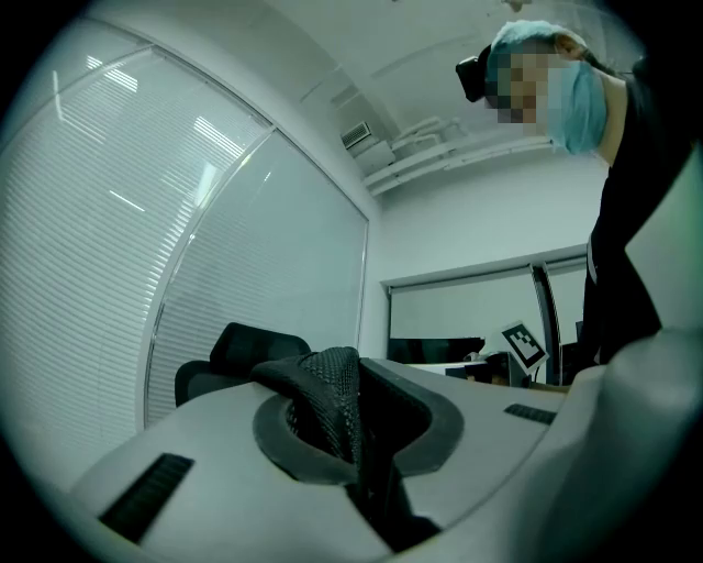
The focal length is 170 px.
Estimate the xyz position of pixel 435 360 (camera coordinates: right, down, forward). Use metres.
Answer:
(0.536, 0.515, 0.933)

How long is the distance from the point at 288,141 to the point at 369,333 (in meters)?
1.63

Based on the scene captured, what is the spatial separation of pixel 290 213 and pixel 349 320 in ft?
2.71

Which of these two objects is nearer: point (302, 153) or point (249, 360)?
point (249, 360)

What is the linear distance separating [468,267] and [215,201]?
5.725 ft

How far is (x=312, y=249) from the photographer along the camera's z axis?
1.02m

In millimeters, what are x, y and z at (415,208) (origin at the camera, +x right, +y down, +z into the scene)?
(752, -838, 1790)

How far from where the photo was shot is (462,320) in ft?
3.99

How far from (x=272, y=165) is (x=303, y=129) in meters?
0.63

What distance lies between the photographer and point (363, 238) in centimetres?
154.9

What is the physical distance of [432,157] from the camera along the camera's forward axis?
1.43 metres

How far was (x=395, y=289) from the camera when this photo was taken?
1.69 metres

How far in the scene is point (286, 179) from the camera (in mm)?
918

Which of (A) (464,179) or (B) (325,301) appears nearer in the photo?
(B) (325,301)

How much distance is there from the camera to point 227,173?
620 mm

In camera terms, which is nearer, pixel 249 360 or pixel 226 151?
pixel 249 360

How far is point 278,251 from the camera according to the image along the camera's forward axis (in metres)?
0.82
